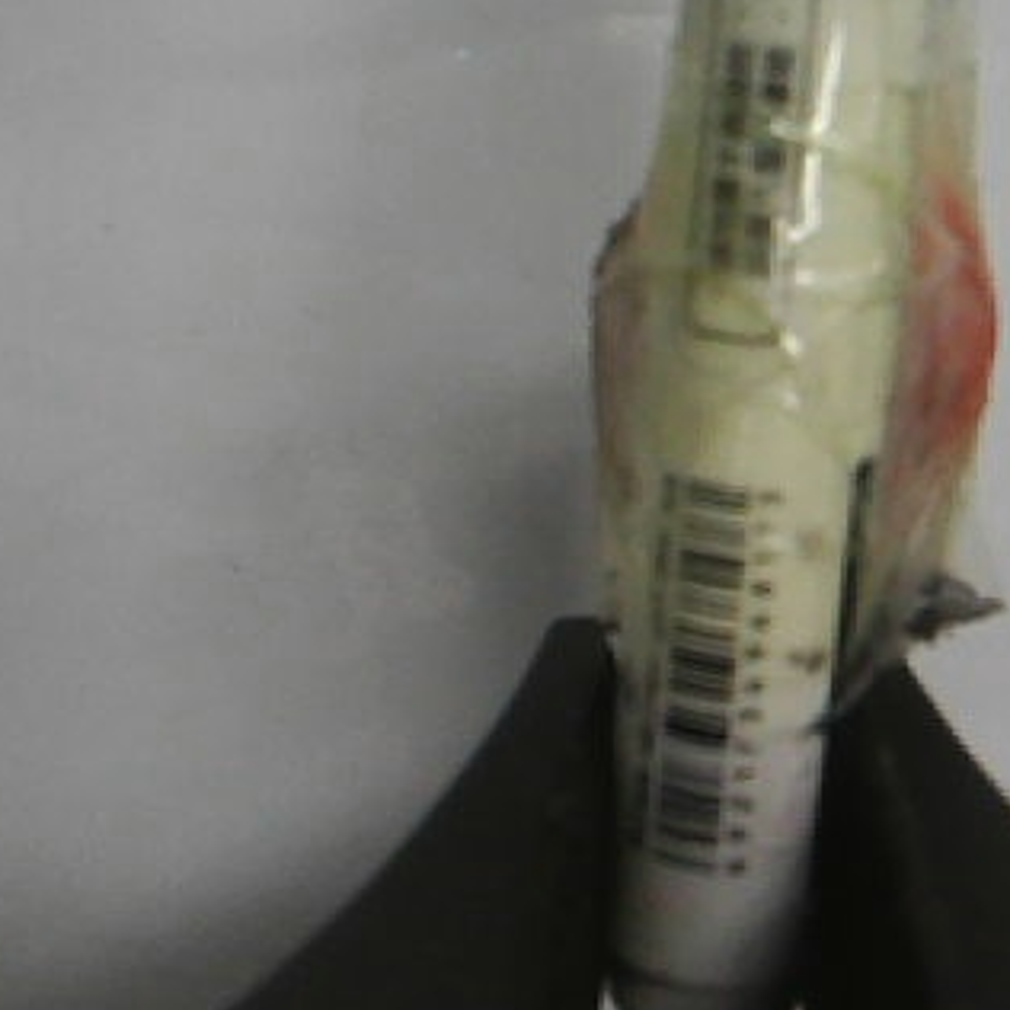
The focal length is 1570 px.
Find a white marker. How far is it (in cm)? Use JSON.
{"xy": [759, 270], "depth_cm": 8.7}
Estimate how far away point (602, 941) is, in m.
0.094
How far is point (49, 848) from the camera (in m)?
0.164
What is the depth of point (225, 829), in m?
0.168
